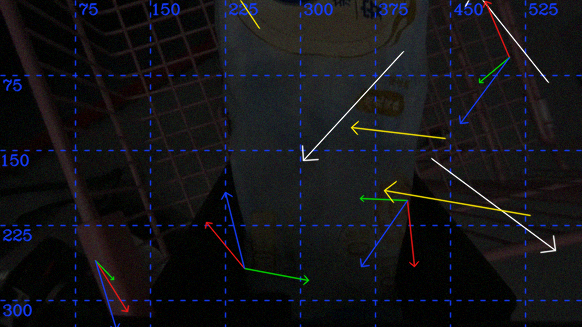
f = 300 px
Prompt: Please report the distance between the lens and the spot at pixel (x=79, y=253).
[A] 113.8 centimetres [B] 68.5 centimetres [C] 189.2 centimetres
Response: B

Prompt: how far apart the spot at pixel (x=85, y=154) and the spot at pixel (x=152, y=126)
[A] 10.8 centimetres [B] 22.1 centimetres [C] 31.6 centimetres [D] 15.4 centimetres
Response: B

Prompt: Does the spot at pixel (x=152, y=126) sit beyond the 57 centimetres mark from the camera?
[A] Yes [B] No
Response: A

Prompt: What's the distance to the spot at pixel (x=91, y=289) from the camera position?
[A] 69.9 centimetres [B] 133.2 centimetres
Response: A

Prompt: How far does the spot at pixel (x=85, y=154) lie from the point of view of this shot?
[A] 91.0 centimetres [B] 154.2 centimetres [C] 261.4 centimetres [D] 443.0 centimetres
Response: A

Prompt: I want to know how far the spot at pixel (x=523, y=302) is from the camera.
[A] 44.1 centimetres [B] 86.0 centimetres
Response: B

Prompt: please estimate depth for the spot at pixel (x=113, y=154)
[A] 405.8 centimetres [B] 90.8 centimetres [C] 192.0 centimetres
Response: B

